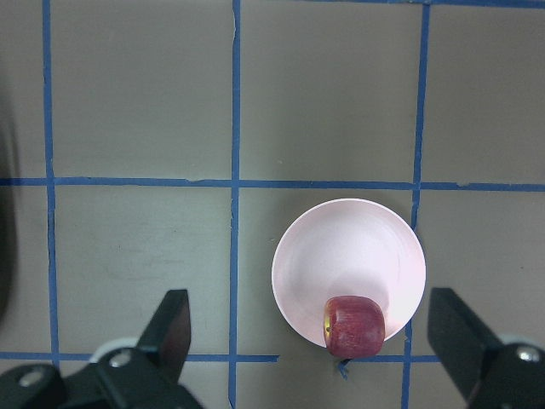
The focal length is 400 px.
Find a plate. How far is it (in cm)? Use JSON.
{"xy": [349, 246], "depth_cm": 52.9}
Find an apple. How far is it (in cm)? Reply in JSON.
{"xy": [354, 331], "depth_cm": 46.0}
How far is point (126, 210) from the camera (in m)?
0.52
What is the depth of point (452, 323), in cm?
12.4
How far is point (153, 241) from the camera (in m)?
0.53
